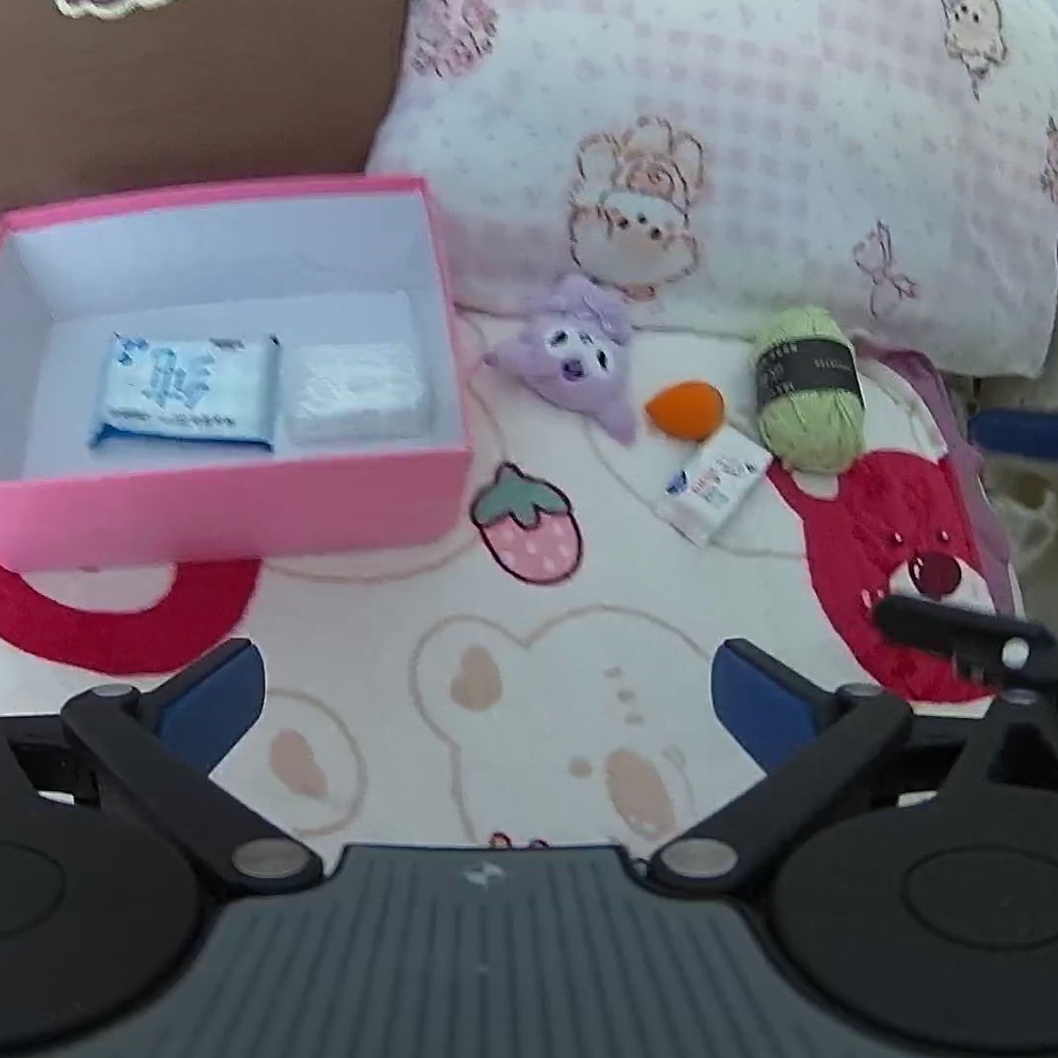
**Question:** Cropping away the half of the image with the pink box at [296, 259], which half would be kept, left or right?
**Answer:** Right.

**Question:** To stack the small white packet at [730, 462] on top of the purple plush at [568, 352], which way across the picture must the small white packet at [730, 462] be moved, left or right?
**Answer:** Left.

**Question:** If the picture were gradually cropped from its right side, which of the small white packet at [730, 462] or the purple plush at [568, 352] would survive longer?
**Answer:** The purple plush.

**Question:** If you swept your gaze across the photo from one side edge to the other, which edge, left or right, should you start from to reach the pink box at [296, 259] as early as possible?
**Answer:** Left.

